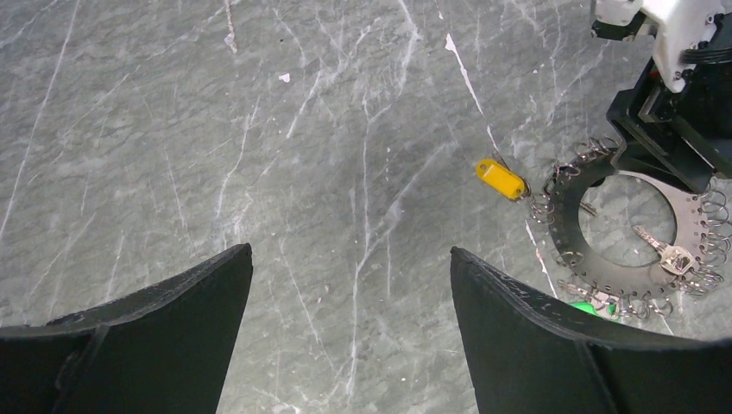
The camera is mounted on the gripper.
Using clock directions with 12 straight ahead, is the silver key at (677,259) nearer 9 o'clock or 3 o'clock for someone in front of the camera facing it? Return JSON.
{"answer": "9 o'clock"}

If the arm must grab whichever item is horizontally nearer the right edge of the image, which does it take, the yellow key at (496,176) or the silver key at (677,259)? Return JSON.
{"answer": "the silver key"}

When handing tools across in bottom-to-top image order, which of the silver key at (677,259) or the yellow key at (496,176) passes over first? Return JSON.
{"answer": "the silver key"}

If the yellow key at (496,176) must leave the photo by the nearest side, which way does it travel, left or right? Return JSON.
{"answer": "right"}

